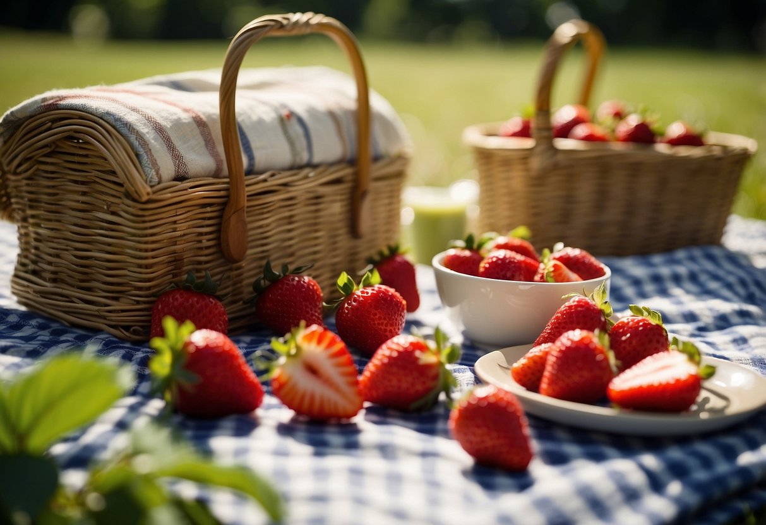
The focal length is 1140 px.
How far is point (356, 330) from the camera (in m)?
0.674
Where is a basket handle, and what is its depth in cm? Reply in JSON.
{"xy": [230, 132], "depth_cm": 67.4}
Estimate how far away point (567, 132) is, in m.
0.940
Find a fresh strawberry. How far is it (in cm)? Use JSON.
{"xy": [202, 372], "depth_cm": 56.5}
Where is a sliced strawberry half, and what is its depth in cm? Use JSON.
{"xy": [662, 380], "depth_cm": 56.7}
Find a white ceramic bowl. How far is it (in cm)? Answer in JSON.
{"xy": [503, 305], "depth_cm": 68.3}
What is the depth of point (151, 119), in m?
0.659
